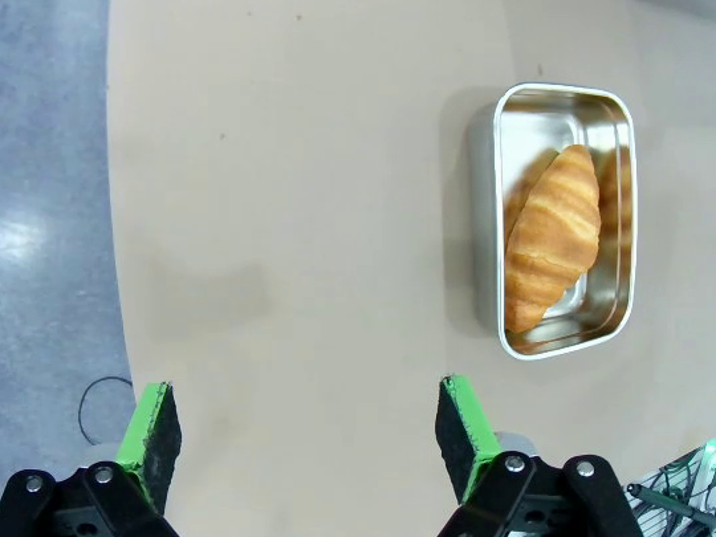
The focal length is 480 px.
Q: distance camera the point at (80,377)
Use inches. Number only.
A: 44.5
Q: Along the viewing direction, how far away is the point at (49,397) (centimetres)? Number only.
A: 111.6
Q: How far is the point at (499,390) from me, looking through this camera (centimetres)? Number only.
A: 38.5
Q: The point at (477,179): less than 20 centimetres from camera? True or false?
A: False.
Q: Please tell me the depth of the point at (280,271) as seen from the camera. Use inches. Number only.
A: 12.7
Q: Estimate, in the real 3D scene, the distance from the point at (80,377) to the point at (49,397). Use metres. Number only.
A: 0.124
